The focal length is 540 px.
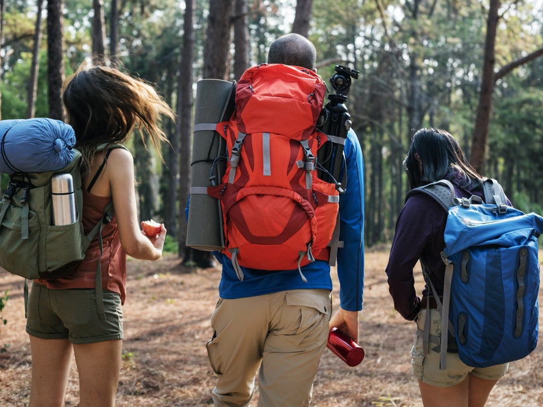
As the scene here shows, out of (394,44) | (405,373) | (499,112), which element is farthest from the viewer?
(499,112)

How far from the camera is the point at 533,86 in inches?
1364

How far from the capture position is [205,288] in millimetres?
9889

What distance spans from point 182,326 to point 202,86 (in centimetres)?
530

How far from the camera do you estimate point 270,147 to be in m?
2.07

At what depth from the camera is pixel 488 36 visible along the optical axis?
29.5 ft

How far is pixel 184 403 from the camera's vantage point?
421 cm

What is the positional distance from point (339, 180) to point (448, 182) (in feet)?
1.65

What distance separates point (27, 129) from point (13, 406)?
258 centimetres

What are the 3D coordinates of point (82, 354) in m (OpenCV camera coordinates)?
(-0.76, 0.61, 2.17)

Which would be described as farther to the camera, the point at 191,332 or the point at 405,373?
the point at 191,332

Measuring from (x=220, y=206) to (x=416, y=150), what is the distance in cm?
104

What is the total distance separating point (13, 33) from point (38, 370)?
2323 cm

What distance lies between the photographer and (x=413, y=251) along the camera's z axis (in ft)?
7.81

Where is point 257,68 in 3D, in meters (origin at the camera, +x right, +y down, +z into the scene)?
(-0.06, -0.57, 2.28)

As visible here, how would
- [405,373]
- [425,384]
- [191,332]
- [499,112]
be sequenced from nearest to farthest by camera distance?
[425,384] < [405,373] < [191,332] < [499,112]

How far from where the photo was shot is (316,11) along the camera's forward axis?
21858 millimetres

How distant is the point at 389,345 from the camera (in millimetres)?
6217

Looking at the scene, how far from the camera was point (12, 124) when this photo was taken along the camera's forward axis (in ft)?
6.97

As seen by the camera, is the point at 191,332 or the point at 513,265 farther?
the point at 191,332

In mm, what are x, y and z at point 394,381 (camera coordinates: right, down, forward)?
(1111, 1601, 4877)

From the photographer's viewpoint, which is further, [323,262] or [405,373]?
[405,373]

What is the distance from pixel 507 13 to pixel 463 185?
8.29m
